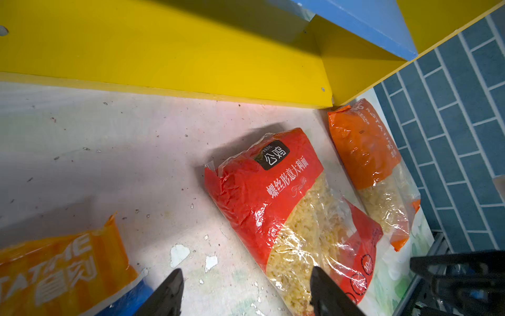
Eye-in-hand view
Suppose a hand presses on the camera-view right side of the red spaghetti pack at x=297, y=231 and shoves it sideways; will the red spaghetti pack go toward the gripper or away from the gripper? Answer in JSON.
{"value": "toward the gripper"}
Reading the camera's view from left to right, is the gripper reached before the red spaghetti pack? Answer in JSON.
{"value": "yes"}
